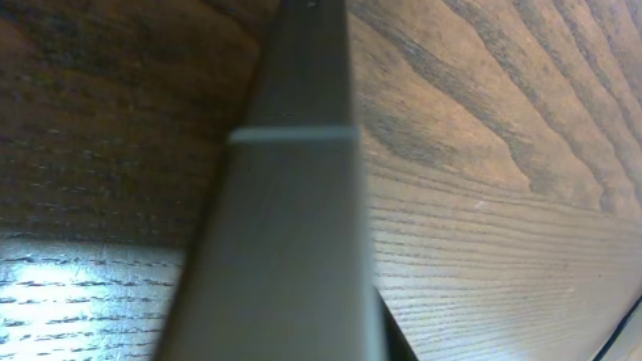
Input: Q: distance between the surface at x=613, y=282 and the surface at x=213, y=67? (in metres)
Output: Approx. 0.350 metres
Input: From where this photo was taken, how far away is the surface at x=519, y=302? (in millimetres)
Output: Approx. 219 millimetres
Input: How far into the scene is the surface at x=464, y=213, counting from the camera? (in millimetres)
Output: Approx. 145 millimetres
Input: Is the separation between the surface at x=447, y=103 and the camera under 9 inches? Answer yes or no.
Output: Yes
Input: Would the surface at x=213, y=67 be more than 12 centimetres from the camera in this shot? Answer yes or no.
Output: No
